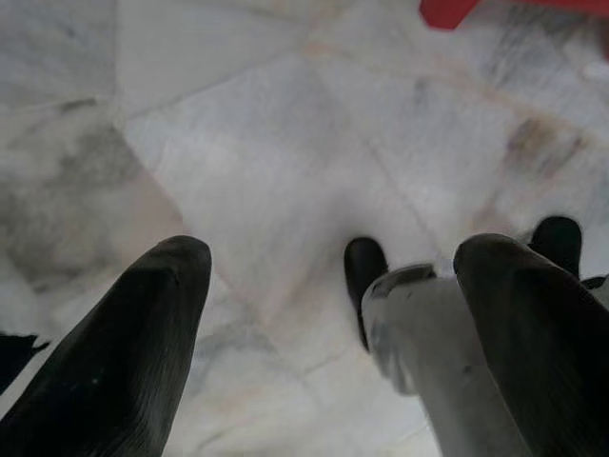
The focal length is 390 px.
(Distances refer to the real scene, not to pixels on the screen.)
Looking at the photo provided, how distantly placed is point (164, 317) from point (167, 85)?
25.32 inches

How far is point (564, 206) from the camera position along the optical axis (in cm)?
60.2

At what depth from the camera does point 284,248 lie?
63.4 centimetres

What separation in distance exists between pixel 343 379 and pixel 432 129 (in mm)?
431

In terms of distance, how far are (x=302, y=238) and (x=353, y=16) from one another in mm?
355

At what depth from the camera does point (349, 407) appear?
651mm

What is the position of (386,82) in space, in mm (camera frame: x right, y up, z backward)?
(122, 227, -602)

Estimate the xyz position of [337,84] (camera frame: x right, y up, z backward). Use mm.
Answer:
(46, 225, -608)

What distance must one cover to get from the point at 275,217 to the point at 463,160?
0.311 meters

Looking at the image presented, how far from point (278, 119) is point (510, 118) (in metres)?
0.361

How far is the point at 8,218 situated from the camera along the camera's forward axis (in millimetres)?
674

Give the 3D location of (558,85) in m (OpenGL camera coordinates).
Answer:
(0.380, 0.218, -0.588)

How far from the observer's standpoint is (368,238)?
0.623 metres

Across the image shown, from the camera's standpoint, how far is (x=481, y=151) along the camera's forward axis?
60.3cm

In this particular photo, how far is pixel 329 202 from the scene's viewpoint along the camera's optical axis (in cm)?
62.3

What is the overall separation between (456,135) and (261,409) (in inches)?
21.85

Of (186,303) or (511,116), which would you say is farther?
(511,116)

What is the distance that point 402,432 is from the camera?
0.649m

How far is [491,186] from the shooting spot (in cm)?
60.7

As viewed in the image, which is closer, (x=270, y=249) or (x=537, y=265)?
(x=537, y=265)

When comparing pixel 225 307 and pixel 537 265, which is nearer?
pixel 537 265
